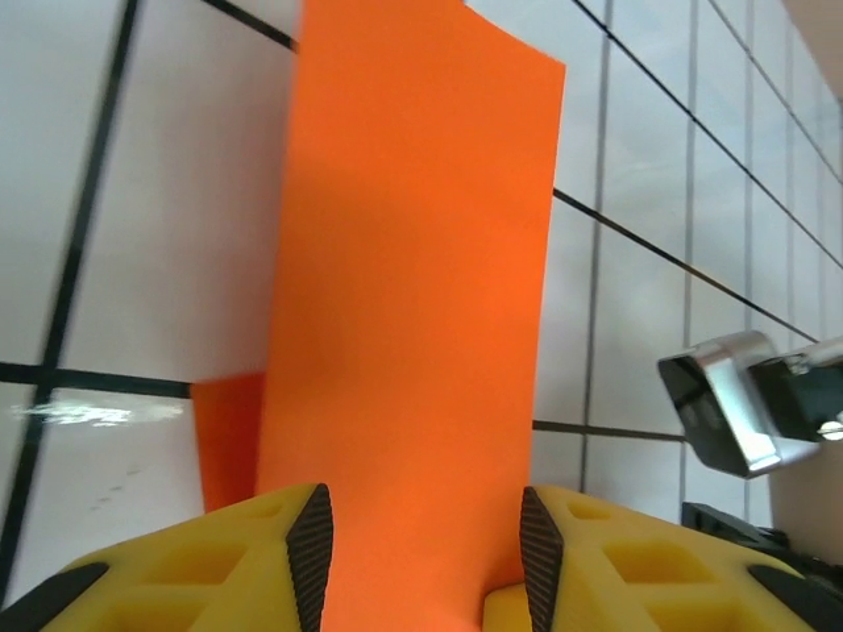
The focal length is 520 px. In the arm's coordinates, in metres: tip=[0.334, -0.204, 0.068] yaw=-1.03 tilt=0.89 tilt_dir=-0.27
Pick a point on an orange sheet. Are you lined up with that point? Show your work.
Orange sheet: pixel (426, 115)
Where the gripper would land, going straight down: (296, 470)
Error right in the image ≈ 0.035 m
Error up in the image ≈ 0.101 m
Image right, in the arm's axes = (cos(yaw), sin(yaw)) = (cos(-1.03), sin(-1.03)) = (0.515, -0.857)
Image up, in the arm's axes = (-sin(yaw), cos(yaw)) = (0.857, 0.515)
Move = error right × image right + error up × image up = 0.035 × (0.515, -0.857) + 0.101 × (0.857, 0.515) = (0.105, 0.022) m
New position = tip + move = (0.334, -0.204) + (0.105, 0.022) = (0.439, -0.182) m
Distance to move = √(0.105² + 0.022²) = 0.107 m
Lined up (within 0.02 m)? 0.107 ≥ 0.02, so no
